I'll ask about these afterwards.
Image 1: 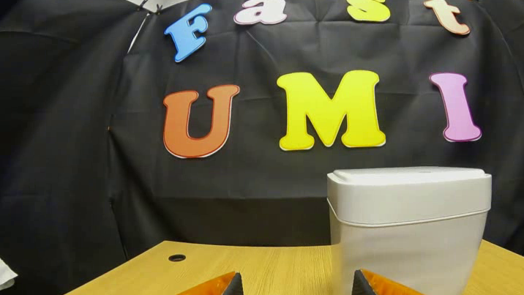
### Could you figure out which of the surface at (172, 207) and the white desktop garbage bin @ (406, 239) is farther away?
surface at (172, 207)

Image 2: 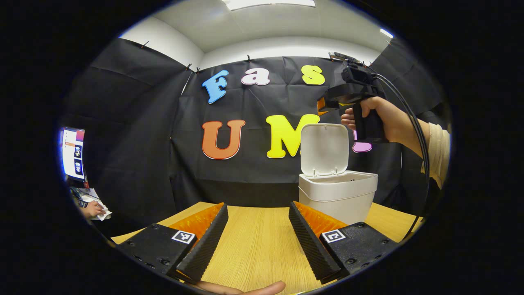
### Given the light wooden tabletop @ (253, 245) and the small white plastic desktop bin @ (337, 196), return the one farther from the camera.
light wooden tabletop

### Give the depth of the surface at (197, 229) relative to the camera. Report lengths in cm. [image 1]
73.0

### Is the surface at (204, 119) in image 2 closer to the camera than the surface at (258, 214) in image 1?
No

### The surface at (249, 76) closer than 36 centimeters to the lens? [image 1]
No

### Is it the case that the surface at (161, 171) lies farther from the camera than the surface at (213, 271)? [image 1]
Yes

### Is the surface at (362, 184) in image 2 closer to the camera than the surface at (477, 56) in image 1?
Yes

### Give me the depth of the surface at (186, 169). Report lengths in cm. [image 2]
73.9

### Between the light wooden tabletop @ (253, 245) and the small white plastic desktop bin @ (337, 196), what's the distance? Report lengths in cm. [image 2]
33.1

